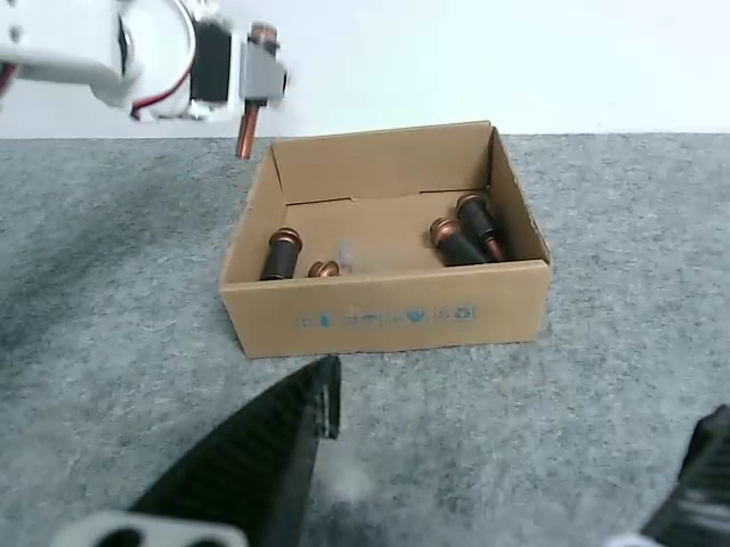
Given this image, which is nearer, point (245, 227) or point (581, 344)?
point (581, 344)

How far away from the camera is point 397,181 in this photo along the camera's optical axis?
1.205 feet

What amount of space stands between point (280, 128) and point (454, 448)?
34.9 centimetres

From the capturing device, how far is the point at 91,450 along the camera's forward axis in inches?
9.30

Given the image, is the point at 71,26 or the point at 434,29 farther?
the point at 434,29

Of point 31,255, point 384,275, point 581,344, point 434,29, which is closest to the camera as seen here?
point 384,275

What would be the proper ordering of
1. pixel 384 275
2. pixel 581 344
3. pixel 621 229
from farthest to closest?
pixel 621 229
pixel 581 344
pixel 384 275

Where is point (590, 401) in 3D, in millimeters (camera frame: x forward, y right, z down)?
(234, 96, 58)

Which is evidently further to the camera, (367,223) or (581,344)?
(367,223)

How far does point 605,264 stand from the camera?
11.94 inches

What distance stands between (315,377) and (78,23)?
0.546ft

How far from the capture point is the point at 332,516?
8.03 inches

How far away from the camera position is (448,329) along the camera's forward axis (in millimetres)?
256

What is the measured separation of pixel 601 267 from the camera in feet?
0.99

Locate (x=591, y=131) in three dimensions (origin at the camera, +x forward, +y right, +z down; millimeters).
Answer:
(430, 178, -119)

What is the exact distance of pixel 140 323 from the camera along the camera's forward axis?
0.30 metres

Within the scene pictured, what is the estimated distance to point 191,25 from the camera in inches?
8.59

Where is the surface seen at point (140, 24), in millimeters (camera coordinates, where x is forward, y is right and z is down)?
(211, -97, -102)

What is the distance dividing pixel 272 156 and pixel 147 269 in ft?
0.36

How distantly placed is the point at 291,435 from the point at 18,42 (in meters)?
0.17

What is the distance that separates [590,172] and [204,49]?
28.2 centimetres

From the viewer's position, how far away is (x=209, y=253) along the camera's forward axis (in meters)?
0.34

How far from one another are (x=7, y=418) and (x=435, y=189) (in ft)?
0.94
